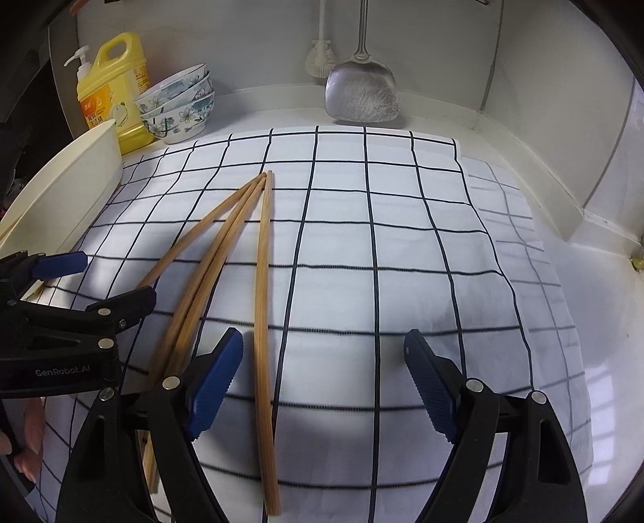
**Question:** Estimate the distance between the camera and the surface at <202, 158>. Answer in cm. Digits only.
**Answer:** 22.1

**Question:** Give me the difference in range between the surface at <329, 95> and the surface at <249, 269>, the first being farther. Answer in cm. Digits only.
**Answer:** 9.7

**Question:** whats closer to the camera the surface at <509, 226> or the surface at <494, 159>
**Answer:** surface at <509, 226>

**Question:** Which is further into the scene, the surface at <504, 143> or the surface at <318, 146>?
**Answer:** surface at <504, 143>

